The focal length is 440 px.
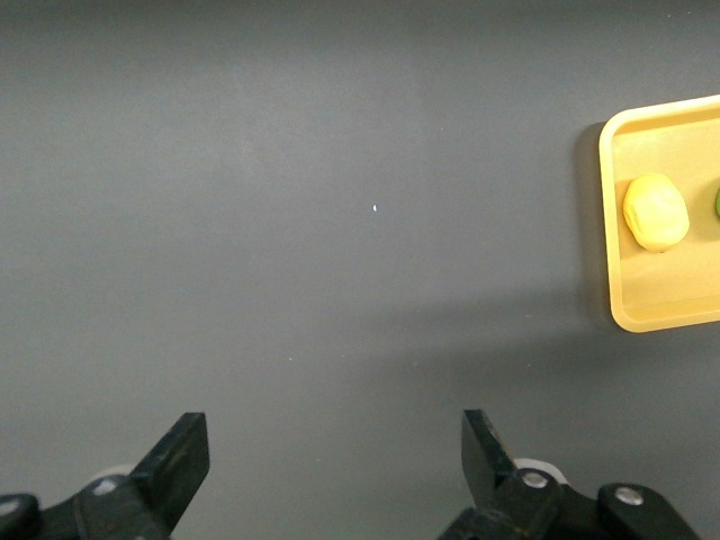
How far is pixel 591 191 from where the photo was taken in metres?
0.529

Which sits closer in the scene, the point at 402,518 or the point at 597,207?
the point at 597,207

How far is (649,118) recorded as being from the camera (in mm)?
492

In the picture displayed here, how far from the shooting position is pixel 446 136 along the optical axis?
20.47 inches

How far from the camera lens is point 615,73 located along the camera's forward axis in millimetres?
509

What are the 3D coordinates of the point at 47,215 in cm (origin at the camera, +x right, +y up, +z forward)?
(-38.9, 7.3, 53.2)

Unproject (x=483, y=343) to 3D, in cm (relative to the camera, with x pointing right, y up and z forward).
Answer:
(15.3, -8.8, 55.6)

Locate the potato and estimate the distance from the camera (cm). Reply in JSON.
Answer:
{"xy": [655, 215], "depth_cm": 47.0}

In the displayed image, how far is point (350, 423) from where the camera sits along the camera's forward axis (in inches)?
22.51

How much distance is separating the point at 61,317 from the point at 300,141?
0.379 m

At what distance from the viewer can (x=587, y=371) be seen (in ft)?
1.843

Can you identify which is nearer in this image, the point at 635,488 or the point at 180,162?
the point at 635,488

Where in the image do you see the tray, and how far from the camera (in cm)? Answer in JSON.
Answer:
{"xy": [664, 305], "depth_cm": 54.0}

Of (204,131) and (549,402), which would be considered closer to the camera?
(204,131)

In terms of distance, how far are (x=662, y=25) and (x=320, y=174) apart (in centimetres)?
43.3

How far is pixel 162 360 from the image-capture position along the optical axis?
55.9cm

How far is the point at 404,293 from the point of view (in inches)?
21.54

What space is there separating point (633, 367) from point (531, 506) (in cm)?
56.6

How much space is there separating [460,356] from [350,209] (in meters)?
0.232
